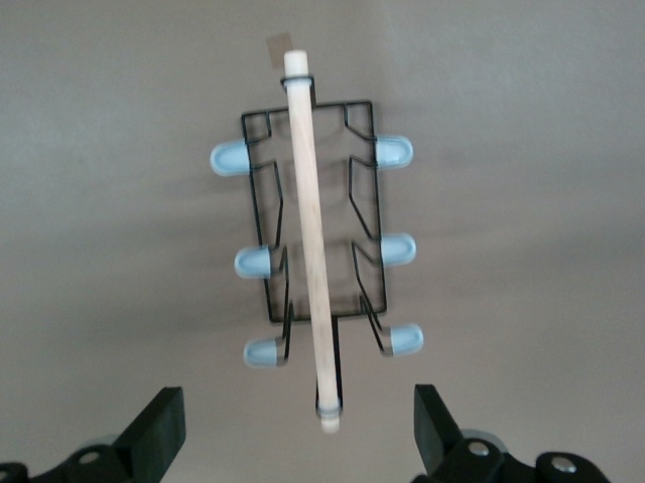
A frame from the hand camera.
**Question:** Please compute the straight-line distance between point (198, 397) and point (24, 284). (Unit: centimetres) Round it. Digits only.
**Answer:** 23

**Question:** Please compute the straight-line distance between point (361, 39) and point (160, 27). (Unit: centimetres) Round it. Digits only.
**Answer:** 19

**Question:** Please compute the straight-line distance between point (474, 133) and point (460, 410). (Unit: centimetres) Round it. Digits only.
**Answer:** 33

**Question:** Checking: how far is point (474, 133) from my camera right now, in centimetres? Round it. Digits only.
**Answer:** 40

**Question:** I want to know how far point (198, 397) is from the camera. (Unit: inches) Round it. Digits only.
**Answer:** 18

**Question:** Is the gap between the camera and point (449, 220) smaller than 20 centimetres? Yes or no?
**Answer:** no

